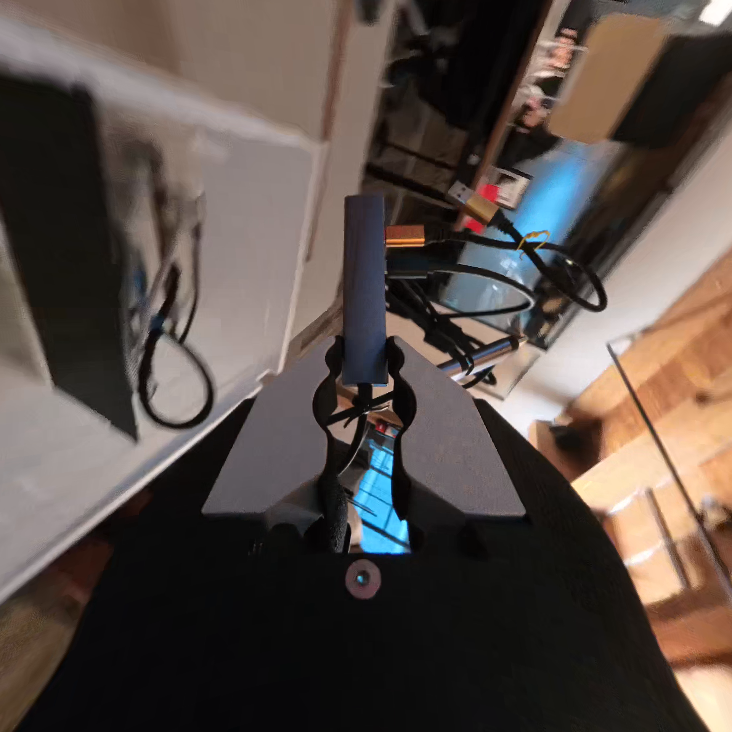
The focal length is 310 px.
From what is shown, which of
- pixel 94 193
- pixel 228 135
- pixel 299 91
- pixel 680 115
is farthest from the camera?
pixel 680 115

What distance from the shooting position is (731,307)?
2919 mm

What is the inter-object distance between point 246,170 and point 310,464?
0.288m

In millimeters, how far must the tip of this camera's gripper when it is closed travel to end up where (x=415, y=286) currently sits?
54

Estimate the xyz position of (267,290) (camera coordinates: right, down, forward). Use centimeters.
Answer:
(-9.3, -7.1, 28.8)

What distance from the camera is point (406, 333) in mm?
4595

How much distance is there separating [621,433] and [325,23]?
451.1cm

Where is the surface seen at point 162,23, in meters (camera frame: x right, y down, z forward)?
(-0.125, -0.211, 0.189)

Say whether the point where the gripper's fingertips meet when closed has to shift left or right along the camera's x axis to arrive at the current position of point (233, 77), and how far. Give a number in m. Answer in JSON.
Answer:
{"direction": "left", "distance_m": 0.106}

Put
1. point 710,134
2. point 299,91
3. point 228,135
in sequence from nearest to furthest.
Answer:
point 228,135 → point 299,91 → point 710,134

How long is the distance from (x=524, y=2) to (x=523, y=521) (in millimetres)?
1771

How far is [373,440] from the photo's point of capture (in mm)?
4960

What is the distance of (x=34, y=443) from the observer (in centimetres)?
22.6

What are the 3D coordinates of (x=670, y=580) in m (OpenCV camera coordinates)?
(2.352, 1.657, 2.373)

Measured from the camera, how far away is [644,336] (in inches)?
131.06

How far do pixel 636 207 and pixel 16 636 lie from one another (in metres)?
5.086

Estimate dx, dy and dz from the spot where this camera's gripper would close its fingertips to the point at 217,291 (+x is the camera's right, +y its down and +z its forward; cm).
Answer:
(-16.1, -6.7, 18.2)

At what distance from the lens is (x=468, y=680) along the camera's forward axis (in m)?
0.040

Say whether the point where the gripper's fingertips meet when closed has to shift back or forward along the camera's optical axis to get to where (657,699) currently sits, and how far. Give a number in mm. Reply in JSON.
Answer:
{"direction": "back", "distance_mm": 113}

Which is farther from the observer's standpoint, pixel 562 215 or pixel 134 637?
pixel 562 215

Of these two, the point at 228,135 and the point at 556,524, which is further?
the point at 228,135

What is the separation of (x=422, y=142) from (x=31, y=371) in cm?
398.2

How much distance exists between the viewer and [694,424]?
96.38 inches

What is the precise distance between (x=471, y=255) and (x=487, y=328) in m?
0.961

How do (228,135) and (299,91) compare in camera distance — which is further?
(299,91)

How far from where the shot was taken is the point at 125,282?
0.524ft

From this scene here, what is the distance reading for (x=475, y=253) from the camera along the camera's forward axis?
3667 millimetres
